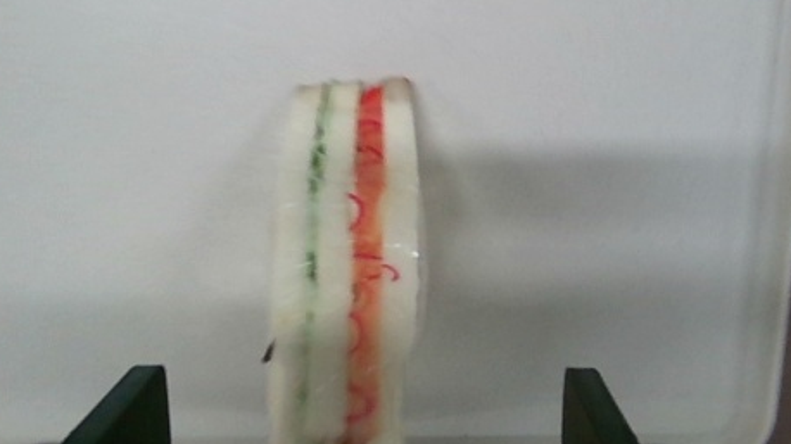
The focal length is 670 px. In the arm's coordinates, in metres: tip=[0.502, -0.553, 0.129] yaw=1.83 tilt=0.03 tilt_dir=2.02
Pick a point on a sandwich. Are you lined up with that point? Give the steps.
Sandwich: at (348, 289)
Where the gripper would land: (378, 297)
Gap right in the picture ≈ -0.010 m
Gap up in the picture ≈ 0.002 m
Picture right, in the arm's axes = (cos(yaw), sin(yaw)) = (cos(1.83), sin(1.83)) = (-0.256, 0.967)
Picture up, in the arm's axes = (-sin(yaw), cos(yaw)) = (-0.967, -0.256)
Move = gap right × picture right + gap up × picture up = -0.010 × (-0.256, 0.967) + 0.002 × (-0.967, -0.256) = (0.001, -0.010) m
Goal = tip + move = (0.502, -0.553) + (0.001, -0.010) = (0.503, -0.563) m
Length of the move = √(0.001² + (-0.010)²) = 0.010 m
Lined up (within 0.02 m)? 0.010 < 0.02, so yes
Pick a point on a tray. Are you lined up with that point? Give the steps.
Tray: at (71, 52)
Where the gripper would land: (378, 297)
Gap right in the picture ≈ -0.125 m
Gap up in the picture ≈ 0.080 m
Picture right, in the arm's axes = (cos(yaw), sin(yaw)) = (cos(1.83), sin(1.83)) = (-0.256, 0.967)
Picture up, in the arm's axes = (-sin(yaw), cos(yaw)) = (-0.967, -0.256)
Move = gap right × picture right + gap up × picture up = -0.125 × (-0.256, 0.967) + 0.080 × (-0.967, -0.256) = (-0.045, -0.141) m
Goal = tip + move = (0.502, -0.553) + (-0.045, -0.141) = (0.457, -0.694) m
Length of the move = √((-0.045)² + (-0.141)²) = 0.148 m
Lined up (within 0.02 m)? 0.148 ≥ 0.02, so no
